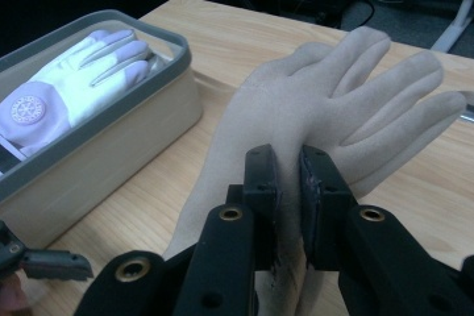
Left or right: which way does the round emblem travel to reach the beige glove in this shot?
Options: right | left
right
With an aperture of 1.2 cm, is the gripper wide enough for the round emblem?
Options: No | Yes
No
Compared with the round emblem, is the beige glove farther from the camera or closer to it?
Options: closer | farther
closer
